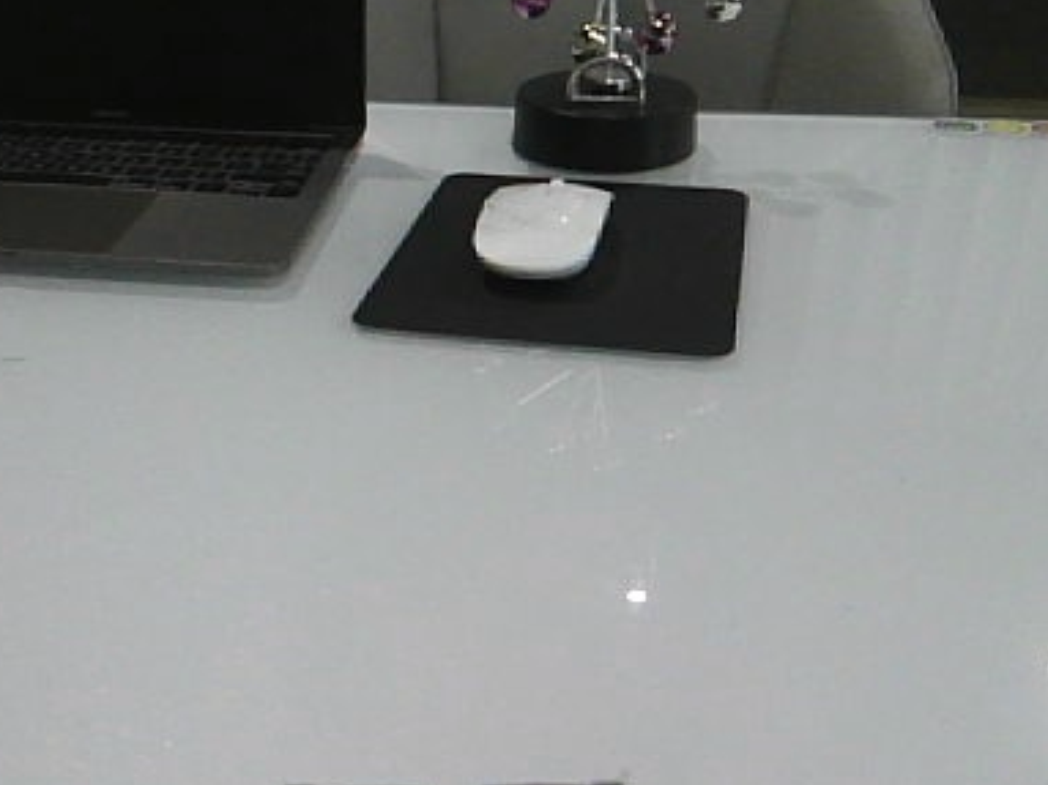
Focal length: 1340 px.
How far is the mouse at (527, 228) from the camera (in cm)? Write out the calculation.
True span ≈ 5.8 cm
Opposite edges: (474, 228), (600, 228)
Span in pixels = 600 − 474 = 126 px
Depth = focal length × true span ÷ span in pixels = 1340 × 5.8 ÷ 126 = 61.7 cm
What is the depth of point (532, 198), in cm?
64.6
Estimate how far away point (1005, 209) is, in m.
0.70
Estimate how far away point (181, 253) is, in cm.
62.8
